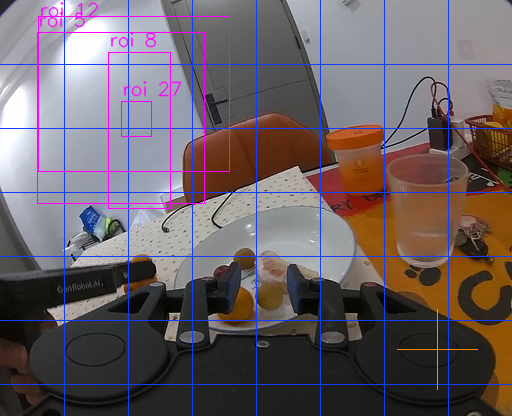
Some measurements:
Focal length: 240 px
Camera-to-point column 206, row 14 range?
about 1.272 m
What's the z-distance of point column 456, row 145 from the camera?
about 0.362 m
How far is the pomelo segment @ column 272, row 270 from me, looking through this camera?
about 0.244 m
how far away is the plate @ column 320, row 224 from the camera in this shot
about 0.289 m
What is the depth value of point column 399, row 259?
about 0.230 m
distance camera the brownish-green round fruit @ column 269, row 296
about 0.206 m
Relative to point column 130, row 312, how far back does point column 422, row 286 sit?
about 0.114 m
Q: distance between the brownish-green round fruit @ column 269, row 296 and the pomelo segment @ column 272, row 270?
about 0.042 m
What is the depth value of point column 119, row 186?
about 1.723 m
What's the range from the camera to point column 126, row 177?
about 1.703 m
